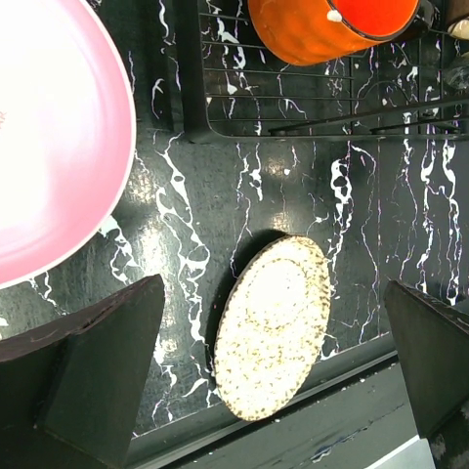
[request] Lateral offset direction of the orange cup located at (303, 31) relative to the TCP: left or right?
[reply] Right
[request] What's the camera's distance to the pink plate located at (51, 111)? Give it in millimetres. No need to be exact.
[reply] 233 mm
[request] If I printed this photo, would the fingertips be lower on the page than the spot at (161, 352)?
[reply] No
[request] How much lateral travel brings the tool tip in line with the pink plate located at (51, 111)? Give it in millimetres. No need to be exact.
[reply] 141 mm left
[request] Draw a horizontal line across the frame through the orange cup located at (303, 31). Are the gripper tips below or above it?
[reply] Below
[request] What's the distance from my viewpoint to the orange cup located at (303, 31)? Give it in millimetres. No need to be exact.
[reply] 236 mm
